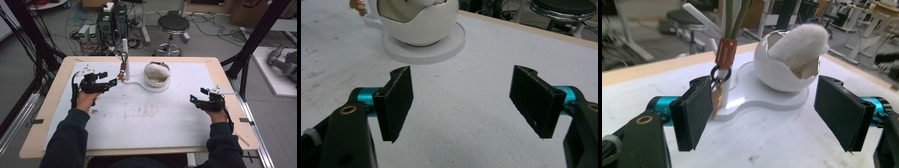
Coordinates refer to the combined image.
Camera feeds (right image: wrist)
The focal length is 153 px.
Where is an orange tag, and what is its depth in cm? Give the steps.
Location: (727, 52)
Opposite edges: (722, 68), (729, 38)
Apparent size = sqrt((729 - 722)^2 + (68 - 38)^2) = 31 px
Physical size ≈ 3.9 cm
Distance from the camera = focal length * physical size / apparent size = 153 * 3.9 / 31 = 19.2 cm
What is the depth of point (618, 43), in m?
1.488
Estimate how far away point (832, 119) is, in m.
0.088
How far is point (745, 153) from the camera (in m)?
0.212
